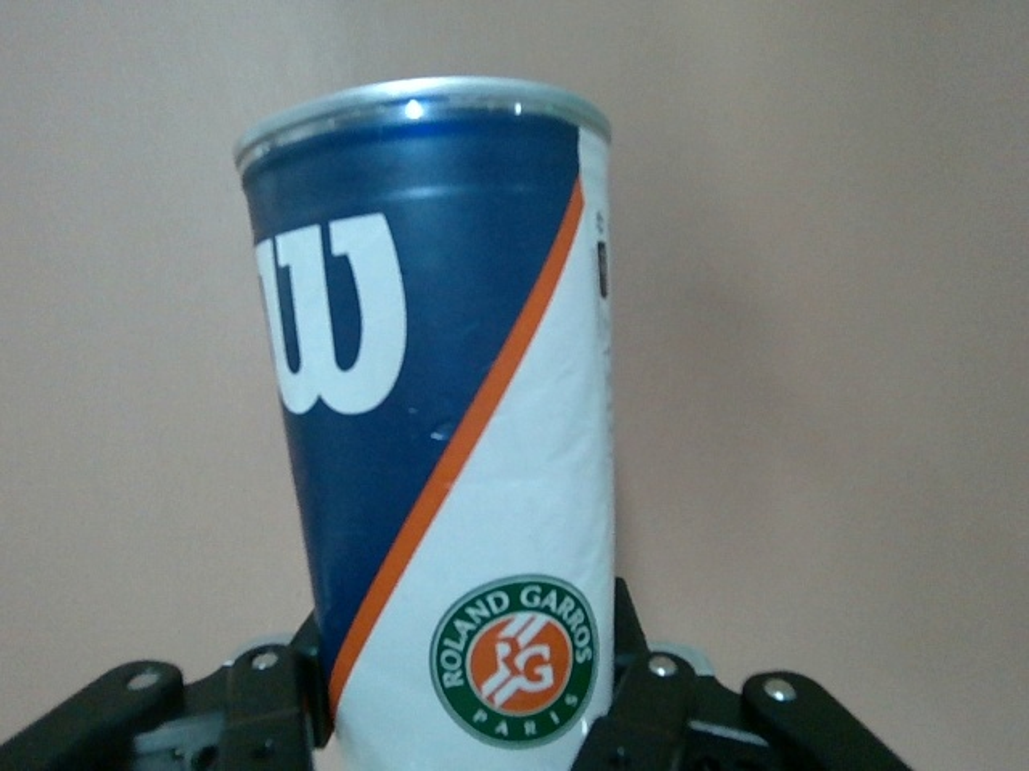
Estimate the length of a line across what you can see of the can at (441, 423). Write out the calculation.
Physical size ≈ 5.8 cm
Edges: (285, 426), (610, 421)
Size in pixels = sqrt((610 - 285)^2 + (426 - 421)^2) = 325 px
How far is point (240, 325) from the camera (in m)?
0.322
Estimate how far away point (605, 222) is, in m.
0.112
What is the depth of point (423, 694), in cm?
10.7
